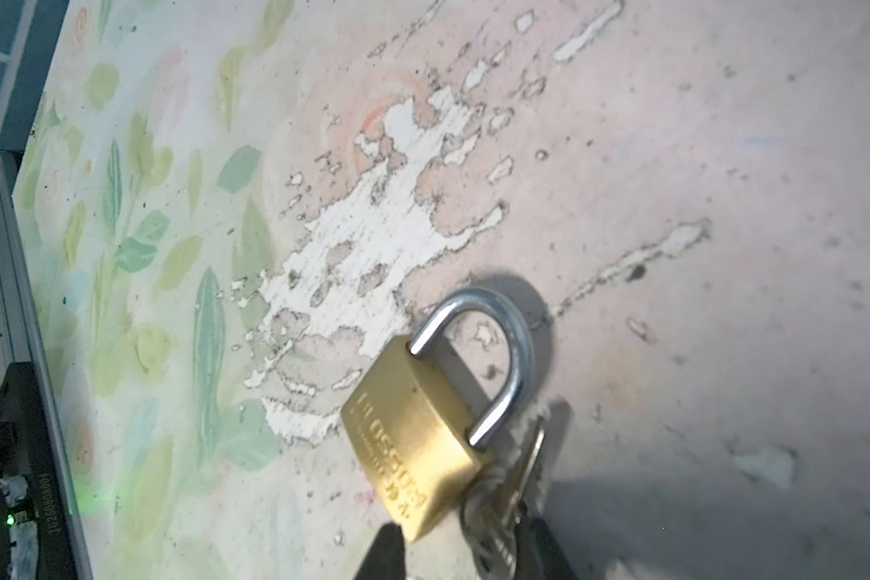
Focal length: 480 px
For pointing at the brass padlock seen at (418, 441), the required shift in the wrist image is up.
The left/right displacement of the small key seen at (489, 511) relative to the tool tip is 0.8 cm right.
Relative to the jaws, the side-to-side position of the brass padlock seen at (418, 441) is 0.7 cm left.
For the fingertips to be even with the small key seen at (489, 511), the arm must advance 0.7 cm.
